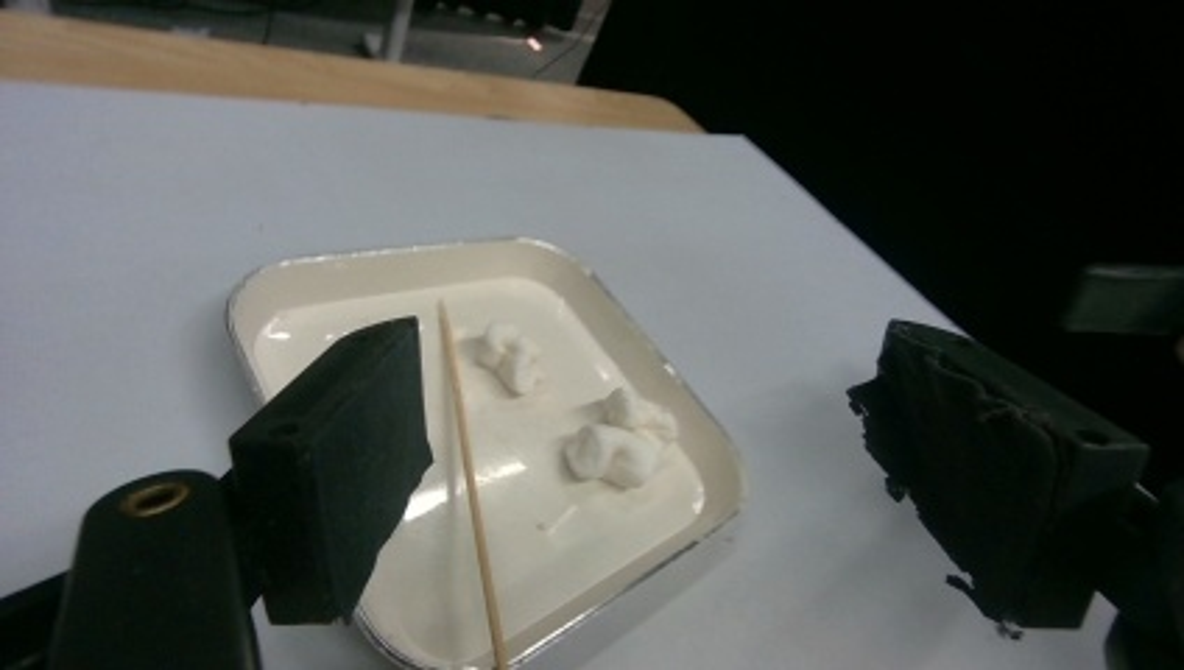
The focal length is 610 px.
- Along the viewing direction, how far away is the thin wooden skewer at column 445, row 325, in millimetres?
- 241 millimetres
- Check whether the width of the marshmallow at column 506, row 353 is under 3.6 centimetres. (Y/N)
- Y
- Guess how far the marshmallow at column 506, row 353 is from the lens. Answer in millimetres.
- 232 millimetres
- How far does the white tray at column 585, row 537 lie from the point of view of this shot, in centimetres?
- 20 centimetres
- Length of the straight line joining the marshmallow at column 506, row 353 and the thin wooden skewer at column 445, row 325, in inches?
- 1 inch
